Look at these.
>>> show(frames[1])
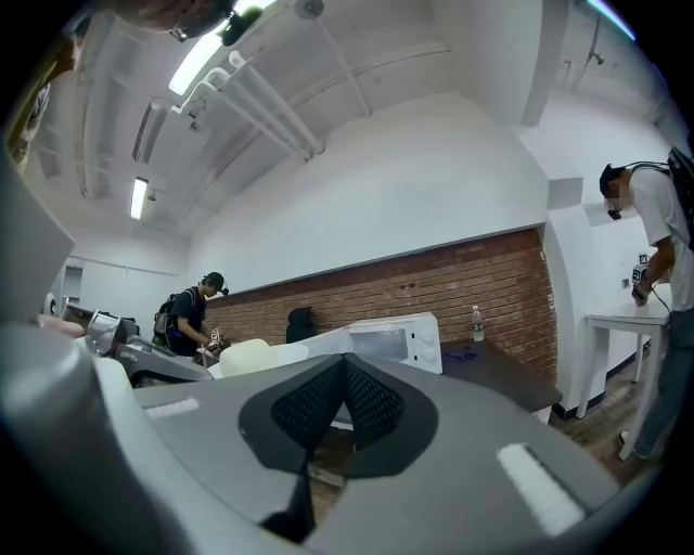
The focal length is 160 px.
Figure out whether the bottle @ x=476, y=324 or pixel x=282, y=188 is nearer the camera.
the bottle @ x=476, y=324
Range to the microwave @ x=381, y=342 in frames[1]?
approx. 783 mm
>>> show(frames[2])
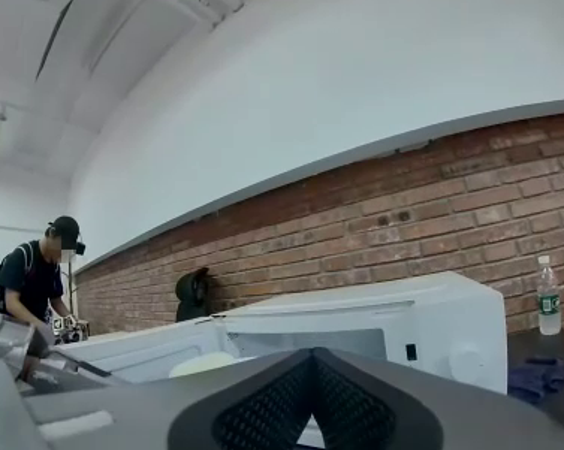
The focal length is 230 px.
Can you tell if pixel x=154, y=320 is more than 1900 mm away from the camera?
no
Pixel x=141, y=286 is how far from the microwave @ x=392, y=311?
approx. 1855 mm
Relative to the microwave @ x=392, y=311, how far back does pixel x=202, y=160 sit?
approx. 850 mm
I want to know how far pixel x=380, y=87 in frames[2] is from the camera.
approx. 661 mm
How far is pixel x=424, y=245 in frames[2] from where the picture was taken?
approx. 644 mm
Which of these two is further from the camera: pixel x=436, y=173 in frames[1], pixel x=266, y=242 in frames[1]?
pixel x=266, y=242 in frames[1]
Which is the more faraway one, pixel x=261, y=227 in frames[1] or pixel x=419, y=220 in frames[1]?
pixel x=261, y=227 in frames[1]
